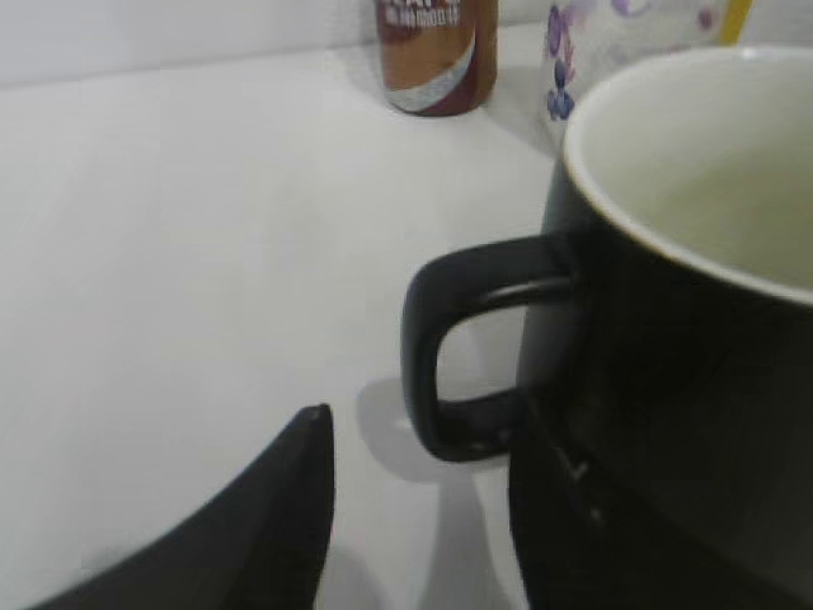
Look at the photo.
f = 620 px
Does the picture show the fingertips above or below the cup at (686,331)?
In the picture, the fingertips are below the cup at (686,331).
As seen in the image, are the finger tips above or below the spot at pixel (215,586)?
In the image, the finger tips are above the spot at pixel (215,586).
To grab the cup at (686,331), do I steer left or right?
Right, as far as I can tell.
